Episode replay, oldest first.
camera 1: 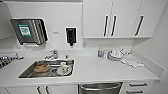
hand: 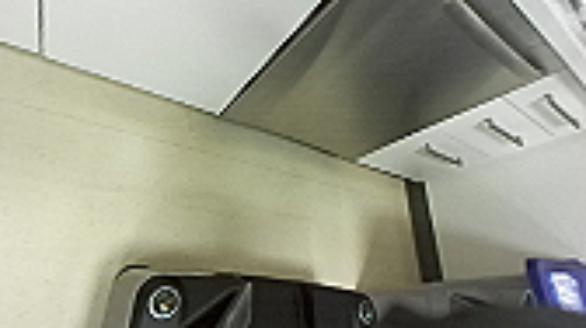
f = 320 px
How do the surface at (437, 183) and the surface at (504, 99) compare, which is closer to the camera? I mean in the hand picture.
the surface at (504, 99)
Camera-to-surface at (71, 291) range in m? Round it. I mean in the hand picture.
0.75 m
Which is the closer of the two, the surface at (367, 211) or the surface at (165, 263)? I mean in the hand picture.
the surface at (165, 263)
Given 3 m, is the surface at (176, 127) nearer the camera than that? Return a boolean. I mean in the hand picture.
true
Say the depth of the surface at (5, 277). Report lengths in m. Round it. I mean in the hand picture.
0.70 m
